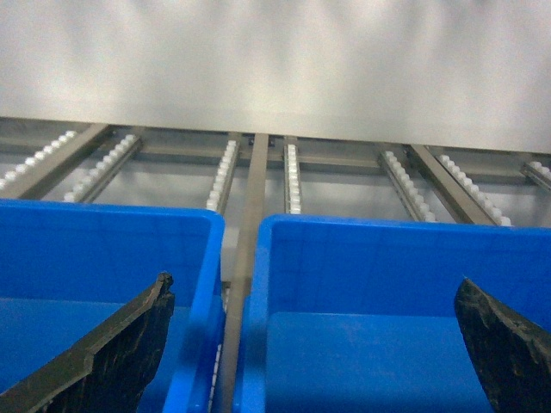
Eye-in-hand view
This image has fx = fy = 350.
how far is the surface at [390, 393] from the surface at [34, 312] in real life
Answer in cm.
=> 46 cm
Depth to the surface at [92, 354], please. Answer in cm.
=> 7 cm
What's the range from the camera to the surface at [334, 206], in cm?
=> 108 cm
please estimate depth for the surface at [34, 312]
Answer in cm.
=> 45 cm
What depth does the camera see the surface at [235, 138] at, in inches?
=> 39 in
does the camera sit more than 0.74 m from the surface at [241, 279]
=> no
